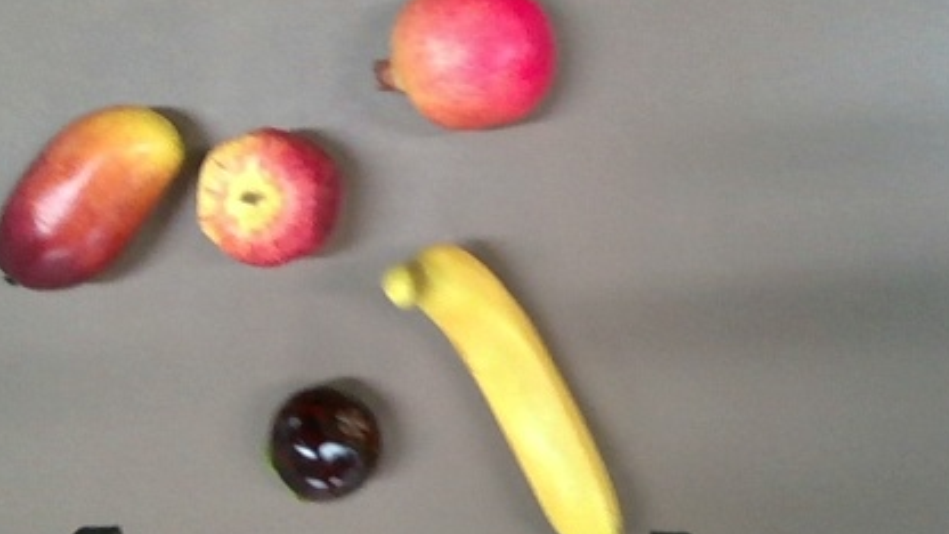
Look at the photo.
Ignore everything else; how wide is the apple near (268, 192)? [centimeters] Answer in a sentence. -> I'd put it at 7.0 centimetres.
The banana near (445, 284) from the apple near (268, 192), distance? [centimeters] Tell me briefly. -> Best guess: 9.6 centimetres.
